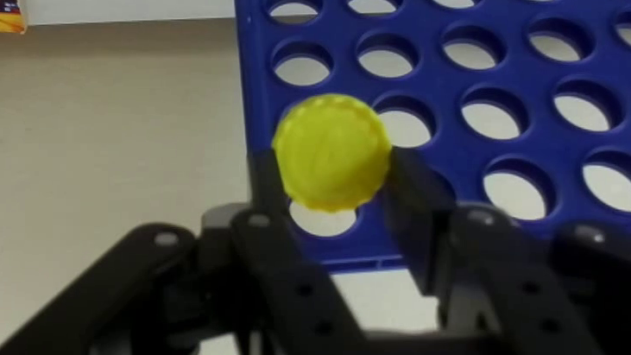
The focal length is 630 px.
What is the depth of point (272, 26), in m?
0.27
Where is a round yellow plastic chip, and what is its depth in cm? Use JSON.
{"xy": [331, 144], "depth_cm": 17.1}
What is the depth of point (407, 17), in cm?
26.7
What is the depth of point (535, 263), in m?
0.10
